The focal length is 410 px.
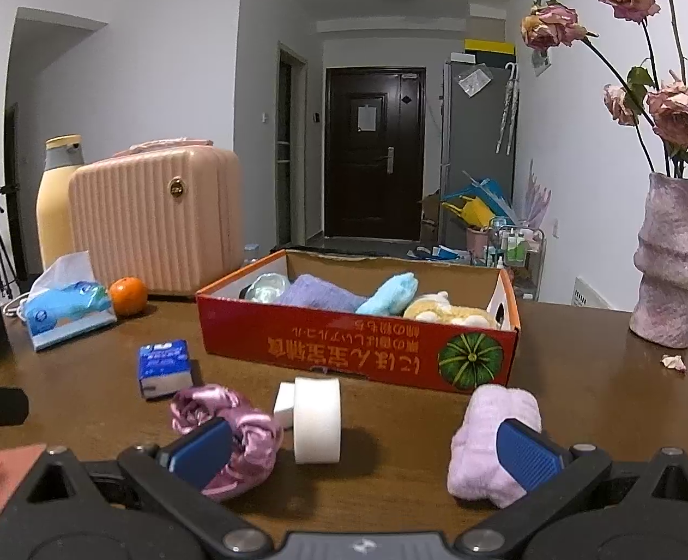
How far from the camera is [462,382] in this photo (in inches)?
13.92

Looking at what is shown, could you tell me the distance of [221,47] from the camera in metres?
2.521

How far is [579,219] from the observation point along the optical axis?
55.71 inches

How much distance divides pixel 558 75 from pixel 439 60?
3.019m

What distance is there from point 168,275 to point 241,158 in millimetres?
2524

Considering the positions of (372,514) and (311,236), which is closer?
(372,514)

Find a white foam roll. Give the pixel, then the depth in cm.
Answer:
[317, 426], 24.6 cm

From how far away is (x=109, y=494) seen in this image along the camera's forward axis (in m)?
0.073

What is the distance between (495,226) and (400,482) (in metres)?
2.180

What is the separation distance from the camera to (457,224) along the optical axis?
2960 millimetres

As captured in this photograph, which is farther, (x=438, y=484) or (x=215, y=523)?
(x=438, y=484)

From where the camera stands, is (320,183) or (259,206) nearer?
(259,206)

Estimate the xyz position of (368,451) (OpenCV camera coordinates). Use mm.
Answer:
(17, 127, 284)

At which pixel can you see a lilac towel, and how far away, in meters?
(485, 448), 0.226 meters

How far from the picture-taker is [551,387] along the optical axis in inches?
14.34

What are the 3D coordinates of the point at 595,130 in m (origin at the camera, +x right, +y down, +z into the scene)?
(0.914, -0.584, 1.225)

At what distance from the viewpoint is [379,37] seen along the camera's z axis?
4223 millimetres

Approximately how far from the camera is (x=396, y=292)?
1.465ft

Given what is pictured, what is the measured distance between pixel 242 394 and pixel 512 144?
9.746 feet

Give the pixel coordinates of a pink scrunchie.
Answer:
(240, 437)
